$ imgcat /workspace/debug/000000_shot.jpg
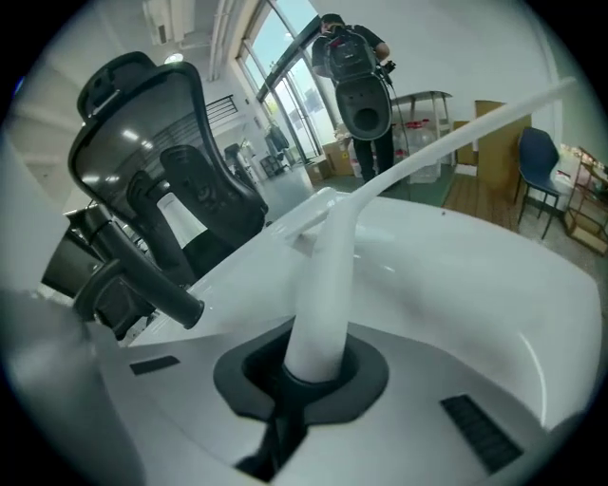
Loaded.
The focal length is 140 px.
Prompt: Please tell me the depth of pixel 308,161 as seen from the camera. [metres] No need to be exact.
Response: 3.8 m

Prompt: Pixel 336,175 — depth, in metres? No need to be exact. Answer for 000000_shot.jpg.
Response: 2.0 m

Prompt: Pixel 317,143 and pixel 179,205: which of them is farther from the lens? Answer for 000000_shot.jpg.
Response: pixel 317,143

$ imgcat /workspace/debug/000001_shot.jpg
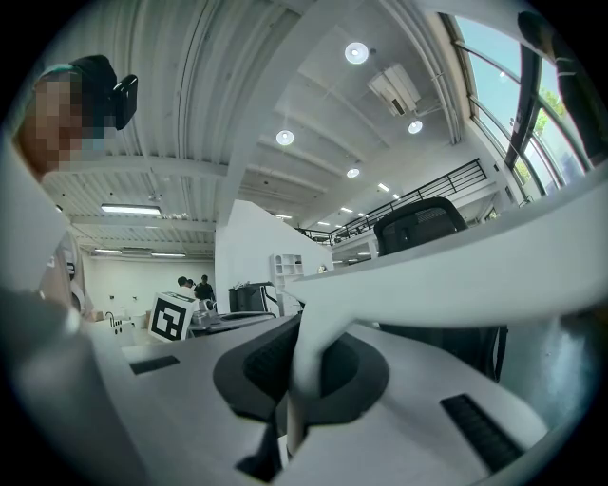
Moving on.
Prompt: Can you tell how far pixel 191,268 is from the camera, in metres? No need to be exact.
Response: 4.2 m

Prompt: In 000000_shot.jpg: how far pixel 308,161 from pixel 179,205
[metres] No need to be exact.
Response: 4.2 m

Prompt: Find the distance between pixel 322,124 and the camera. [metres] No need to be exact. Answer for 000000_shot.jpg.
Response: 2.6 m

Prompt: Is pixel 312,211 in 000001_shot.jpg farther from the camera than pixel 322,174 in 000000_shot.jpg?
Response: yes

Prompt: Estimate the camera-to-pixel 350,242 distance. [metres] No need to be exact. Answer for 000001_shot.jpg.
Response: 6.3 m

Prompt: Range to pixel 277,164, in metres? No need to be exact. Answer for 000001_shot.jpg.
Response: 5.1 m

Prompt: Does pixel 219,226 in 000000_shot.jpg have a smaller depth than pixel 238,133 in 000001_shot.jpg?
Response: yes

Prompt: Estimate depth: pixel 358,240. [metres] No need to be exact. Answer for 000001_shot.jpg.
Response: 6.1 m

